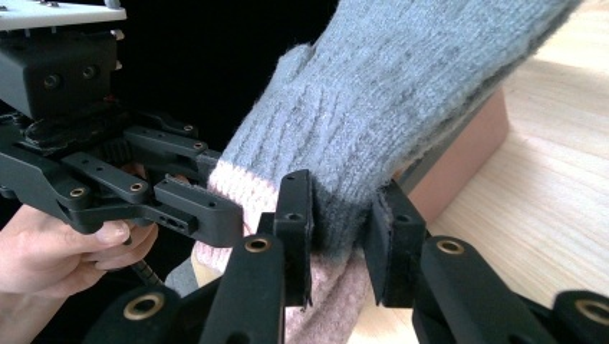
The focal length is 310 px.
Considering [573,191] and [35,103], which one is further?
[573,191]

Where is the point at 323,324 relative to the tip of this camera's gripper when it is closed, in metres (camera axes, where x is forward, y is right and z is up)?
(0.008, -0.001, -0.052)

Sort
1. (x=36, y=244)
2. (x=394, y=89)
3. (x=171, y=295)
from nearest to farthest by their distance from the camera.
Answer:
1. (x=171, y=295)
2. (x=394, y=89)
3. (x=36, y=244)

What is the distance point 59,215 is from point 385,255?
0.14 metres

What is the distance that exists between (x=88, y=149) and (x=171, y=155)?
0.130 ft

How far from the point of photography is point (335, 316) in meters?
0.11

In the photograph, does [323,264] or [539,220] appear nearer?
[323,264]

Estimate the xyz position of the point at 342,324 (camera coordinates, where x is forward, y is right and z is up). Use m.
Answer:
(0.122, 0.015, -0.060)

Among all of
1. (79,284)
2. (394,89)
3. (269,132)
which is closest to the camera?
(394,89)

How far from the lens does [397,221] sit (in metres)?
0.07

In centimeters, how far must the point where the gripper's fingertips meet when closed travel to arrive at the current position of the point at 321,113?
3.2

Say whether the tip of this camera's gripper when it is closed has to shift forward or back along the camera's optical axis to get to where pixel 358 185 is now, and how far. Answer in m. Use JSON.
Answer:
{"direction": "back", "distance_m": 0.020}

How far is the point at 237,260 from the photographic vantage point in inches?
2.42

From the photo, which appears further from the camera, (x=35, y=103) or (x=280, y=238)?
(x=35, y=103)

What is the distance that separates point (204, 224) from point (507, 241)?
0.21 metres

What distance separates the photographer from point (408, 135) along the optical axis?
3.53 inches

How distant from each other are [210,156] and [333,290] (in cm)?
9.7

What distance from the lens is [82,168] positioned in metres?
0.14

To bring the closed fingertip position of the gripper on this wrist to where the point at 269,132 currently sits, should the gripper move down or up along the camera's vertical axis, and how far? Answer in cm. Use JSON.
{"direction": "up", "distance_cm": 2.4}

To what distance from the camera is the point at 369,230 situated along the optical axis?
91mm

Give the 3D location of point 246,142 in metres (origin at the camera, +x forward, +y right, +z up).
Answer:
(0.141, -0.026, 0.013)

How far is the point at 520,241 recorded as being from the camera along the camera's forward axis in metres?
0.22

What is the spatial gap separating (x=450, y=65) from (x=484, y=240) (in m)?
0.19

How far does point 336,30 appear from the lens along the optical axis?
0.14m

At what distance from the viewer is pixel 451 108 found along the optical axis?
0.291ft

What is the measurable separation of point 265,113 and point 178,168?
0.237 ft

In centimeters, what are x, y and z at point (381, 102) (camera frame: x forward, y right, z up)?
(9.3, 2.3, 2.1)
